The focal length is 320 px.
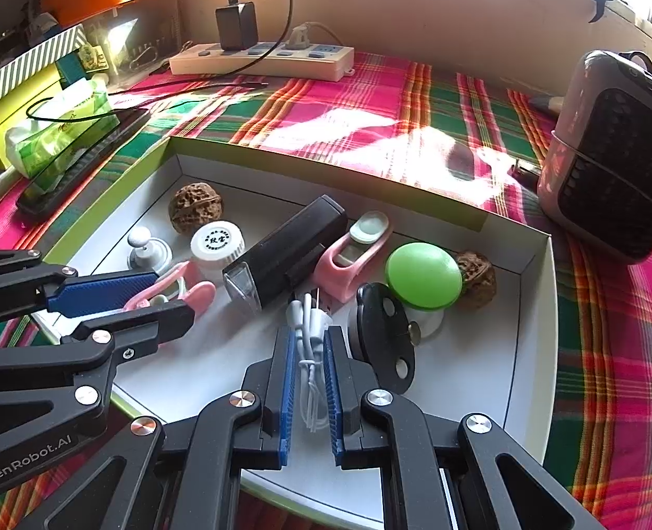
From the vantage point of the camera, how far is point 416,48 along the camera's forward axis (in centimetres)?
38.6

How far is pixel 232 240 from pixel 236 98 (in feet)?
0.723

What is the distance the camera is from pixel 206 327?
0.145 metres

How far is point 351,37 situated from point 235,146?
0.374m

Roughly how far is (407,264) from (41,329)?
0.212 metres

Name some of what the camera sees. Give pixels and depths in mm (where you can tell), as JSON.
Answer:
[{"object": "black perforated disc", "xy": [384, 338], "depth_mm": 117}, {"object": "clip", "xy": [198, 294], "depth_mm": 139}, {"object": "bundled white cable", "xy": [311, 375]}]

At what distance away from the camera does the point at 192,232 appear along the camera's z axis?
0.165 metres

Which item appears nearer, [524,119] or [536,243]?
[536,243]

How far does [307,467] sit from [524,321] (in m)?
0.123

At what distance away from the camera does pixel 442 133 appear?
0.254 meters

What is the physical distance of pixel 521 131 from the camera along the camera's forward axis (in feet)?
0.915

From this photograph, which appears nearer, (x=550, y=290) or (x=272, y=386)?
(x=272, y=386)

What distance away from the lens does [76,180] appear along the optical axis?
0.213 meters

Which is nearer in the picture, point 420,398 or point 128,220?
point 420,398

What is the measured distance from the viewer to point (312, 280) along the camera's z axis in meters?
0.151

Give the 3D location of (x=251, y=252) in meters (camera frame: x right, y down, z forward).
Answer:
(-0.032, -0.005, 0.137)

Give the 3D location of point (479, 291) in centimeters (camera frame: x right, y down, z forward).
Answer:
(7.1, 1.3, 13.7)

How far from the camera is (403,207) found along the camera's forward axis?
0.164m
